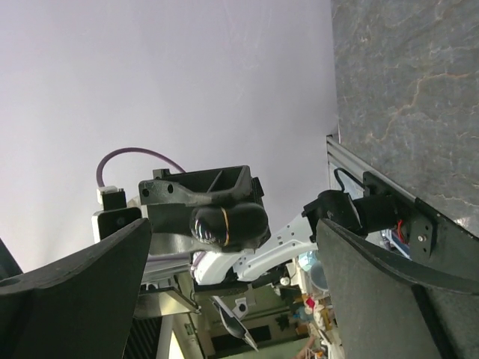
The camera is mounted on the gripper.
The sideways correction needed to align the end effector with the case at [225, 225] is five millimetres to the left.
